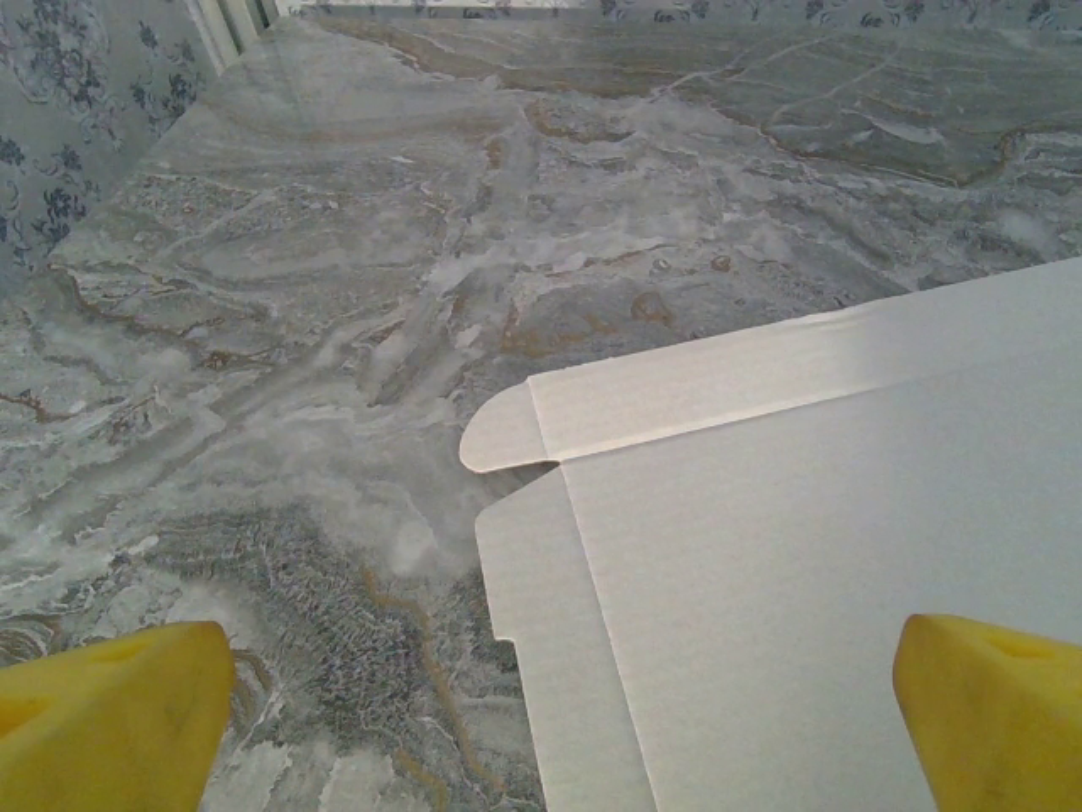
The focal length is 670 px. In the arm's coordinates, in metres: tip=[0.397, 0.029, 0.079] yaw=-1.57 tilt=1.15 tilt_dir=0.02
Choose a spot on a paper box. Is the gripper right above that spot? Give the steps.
Paper box: pixel (812, 559)
Where the gripper would land: (568, 761)
Offset right in the image ≈ 0.061 m
Offset up in the image ≈ 0.045 m
Image right, in the arm's axes = (cos(yaw), sin(yaw)) = (cos(-1.57), sin(-1.57)) = (0.001, -1.000)
Image up, in the arm's axes = (-sin(yaw), cos(yaw)) = (1.000, 0.001)
Move = offset right × image right + offset up × image up = 0.061 × (0.001, -1.000) + 0.045 × (1.000, 0.001) = (0.045, -0.061) m
New position = tip + move = (0.397, 0.029) + (0.045, -0.061) = (0.442, -0.032) m
Length of the move = √(0.045² + (-0.061)²) = 0.076 m
Lined up (within 0.02 m)? 0.076 ≥ 0.02, so no
